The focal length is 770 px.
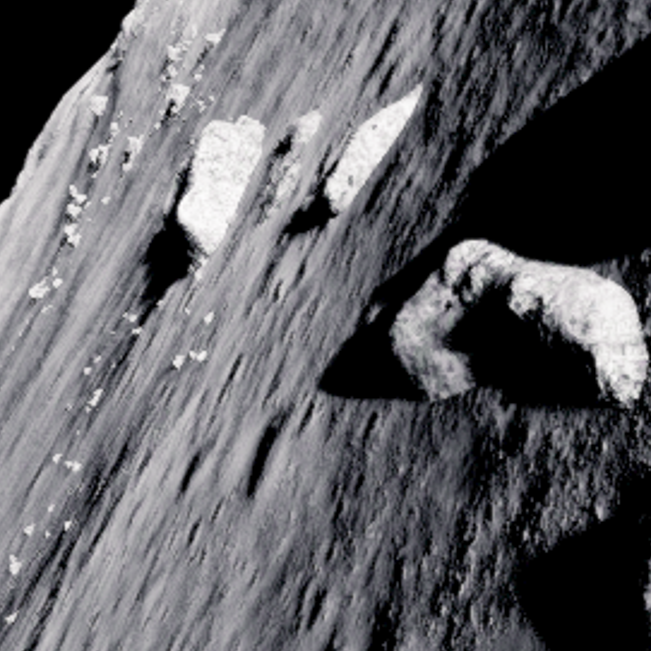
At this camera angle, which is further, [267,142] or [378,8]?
[267,142]

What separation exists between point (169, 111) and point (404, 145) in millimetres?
54168

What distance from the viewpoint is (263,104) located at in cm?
3260

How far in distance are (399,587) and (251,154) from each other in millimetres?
19681

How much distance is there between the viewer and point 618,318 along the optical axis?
7.60 meters

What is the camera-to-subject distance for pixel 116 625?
51.2 feet

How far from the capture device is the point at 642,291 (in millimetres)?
7617

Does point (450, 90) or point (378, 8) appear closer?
point (450, 90)

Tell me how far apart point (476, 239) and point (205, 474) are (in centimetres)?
767

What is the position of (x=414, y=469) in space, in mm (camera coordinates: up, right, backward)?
(-1560, 966, -9731)

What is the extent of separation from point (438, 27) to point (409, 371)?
33.0 ft

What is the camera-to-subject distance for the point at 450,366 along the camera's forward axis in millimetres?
9779

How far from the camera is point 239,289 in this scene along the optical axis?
65.9 feet

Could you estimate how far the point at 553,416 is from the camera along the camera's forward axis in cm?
795

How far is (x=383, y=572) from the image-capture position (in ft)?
30.7

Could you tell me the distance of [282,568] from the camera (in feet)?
37.7

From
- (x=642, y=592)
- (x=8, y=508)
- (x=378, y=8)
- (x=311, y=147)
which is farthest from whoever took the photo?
(x=8, y=508)

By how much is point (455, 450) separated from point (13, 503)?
26366 millimetres

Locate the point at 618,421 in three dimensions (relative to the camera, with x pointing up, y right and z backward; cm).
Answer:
(-71, 243, -719)

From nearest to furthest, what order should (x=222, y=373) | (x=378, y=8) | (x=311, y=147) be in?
(x=222, y=373)
(x=311, y=147)
(x=378, y=8)

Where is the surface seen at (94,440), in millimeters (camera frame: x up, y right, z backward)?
(-3475, -7415, -24983)

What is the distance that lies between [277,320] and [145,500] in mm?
5076

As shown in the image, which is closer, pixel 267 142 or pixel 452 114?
pixel 452 114
